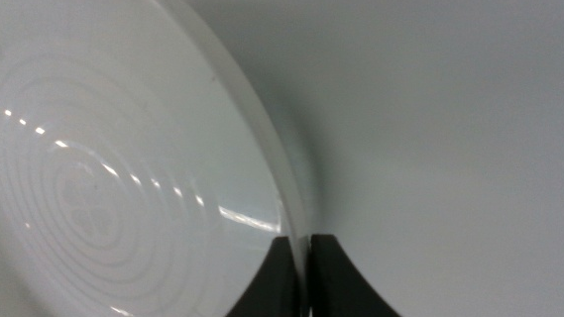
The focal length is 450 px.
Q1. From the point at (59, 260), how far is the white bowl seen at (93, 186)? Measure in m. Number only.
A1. 0.038

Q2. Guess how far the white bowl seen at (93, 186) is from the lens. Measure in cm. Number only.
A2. 13.9

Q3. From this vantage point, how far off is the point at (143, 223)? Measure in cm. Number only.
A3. 13.8

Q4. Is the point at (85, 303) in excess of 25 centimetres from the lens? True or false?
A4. False.

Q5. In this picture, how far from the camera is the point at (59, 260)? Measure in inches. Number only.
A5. 6.2

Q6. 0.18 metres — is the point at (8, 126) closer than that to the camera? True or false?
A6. True.

